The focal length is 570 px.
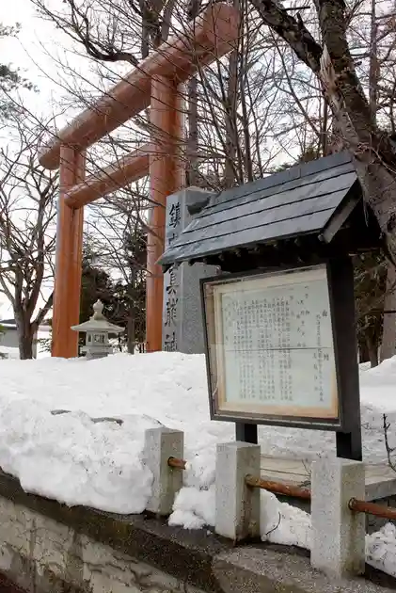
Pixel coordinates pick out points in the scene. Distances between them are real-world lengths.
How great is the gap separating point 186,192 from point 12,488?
5309 millimetres

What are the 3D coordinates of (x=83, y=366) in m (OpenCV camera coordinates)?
(-1.80, 1.10, 8.86)

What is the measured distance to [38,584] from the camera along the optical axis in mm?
3806

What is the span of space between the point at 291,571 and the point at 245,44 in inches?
217

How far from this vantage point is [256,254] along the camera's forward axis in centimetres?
361

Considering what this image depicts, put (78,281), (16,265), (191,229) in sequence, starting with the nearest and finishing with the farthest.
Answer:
(191,229) → (78,281) → (16,265)

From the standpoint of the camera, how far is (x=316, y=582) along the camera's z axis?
7.43 ft

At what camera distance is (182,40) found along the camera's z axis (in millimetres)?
6752

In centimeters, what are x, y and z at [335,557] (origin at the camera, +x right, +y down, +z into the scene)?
(56, 106, 230)

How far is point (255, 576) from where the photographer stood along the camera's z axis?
2.38 m

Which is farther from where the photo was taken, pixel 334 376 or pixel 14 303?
pixel 14 303

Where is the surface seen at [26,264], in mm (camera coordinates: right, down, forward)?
(-5082, -935, 16796)

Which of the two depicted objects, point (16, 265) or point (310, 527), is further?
point (16, 265)

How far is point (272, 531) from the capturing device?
2.75 m

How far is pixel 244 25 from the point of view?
6.15 metres

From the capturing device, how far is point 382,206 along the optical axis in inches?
110

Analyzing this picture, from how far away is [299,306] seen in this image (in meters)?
3.27

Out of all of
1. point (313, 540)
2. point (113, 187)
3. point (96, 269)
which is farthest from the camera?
point (96, 269)

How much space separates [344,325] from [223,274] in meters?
0.95

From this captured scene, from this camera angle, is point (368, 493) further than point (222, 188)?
No

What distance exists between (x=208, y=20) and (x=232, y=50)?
611 mm

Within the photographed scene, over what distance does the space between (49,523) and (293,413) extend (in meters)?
1.80

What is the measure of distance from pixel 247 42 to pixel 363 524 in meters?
5.30
